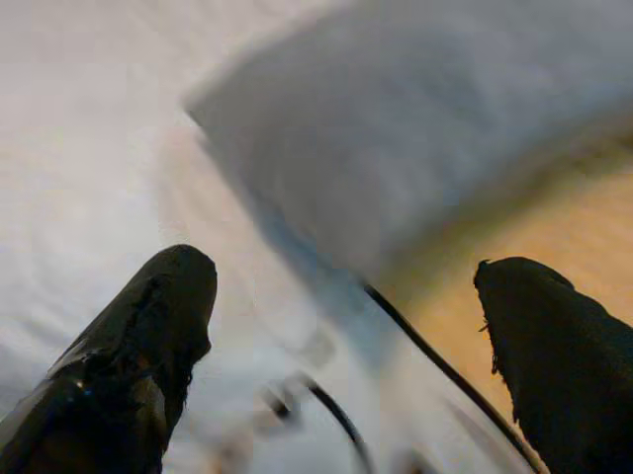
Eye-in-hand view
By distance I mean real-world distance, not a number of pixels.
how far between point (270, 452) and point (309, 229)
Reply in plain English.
Roughly 139 mm in a straight line.
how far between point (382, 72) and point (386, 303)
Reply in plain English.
Roughly 147 mm in a straight line.
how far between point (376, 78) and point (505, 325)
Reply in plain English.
Roughly 179 mm in a straight line.
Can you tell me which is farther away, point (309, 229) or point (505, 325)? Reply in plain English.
I think point (309, 229).
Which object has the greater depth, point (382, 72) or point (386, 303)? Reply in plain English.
Point (386, 303) lies farther out.
